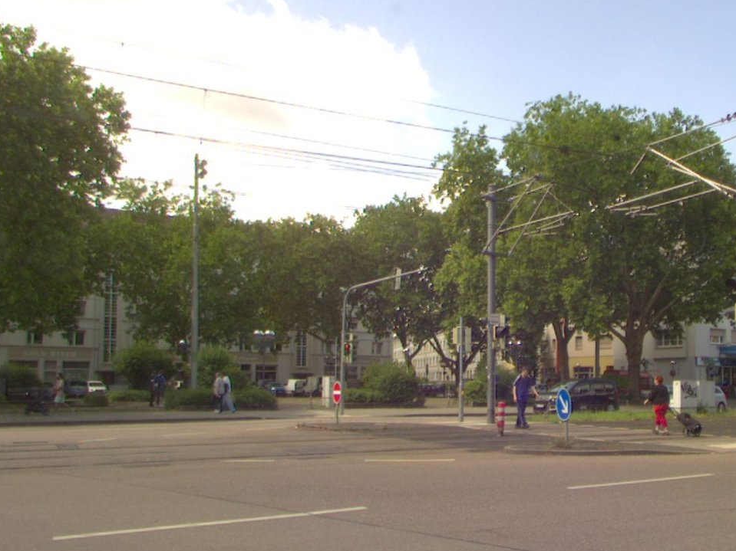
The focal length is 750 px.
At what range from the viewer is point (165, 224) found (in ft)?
221

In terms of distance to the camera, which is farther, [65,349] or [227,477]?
[65,349]

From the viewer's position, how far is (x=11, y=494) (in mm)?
9287

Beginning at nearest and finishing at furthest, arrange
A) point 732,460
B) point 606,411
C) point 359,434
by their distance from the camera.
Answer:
1. point 732,460
2. point 359,434
3. point 606,411

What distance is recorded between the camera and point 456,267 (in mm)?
58963

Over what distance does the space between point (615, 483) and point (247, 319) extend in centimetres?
5442

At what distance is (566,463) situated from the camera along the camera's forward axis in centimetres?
1235

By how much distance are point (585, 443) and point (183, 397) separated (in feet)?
76.5

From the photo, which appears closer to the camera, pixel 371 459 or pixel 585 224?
pixel 371 459

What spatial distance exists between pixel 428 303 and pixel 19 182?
124 ft

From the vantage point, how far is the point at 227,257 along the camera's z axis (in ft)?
217

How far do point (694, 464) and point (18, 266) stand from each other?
27840 mm

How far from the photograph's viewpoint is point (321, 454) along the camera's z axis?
13743mm

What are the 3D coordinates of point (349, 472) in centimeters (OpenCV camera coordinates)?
(-27, 284, 1123)

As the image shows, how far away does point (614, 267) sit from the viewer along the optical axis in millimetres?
45191

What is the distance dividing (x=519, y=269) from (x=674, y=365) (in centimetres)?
2910

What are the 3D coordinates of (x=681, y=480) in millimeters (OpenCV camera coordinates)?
(4600, 2880, 10410)

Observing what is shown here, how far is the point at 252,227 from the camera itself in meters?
68.3

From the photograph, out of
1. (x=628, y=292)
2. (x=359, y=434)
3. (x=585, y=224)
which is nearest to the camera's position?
(x=359, y=434)

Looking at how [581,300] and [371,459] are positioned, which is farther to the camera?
[581,300]

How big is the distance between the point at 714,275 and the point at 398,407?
68.5 ft

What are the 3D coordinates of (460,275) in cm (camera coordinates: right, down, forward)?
(728, -4, 5862)

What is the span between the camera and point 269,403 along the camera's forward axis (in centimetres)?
3693
